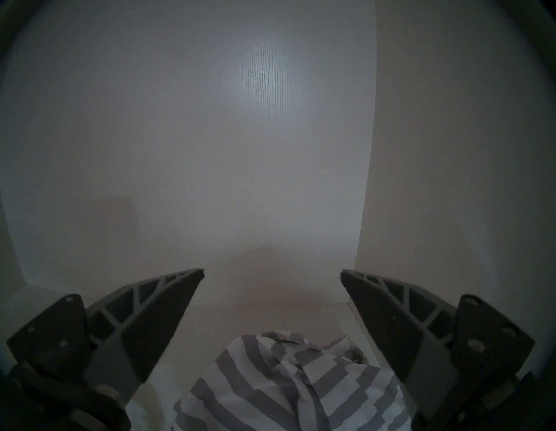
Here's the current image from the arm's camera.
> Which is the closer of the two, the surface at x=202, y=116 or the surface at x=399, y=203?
The surface at x=399, y=203
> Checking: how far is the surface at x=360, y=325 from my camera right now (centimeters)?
43.5 cm
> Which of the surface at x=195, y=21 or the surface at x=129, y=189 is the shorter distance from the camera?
The surface at x=195, y=21
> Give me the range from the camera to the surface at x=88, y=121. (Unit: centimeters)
35.4 cm
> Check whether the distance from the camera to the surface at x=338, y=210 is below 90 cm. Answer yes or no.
Yes
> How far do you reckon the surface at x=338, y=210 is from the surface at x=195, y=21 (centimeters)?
45.1 cm
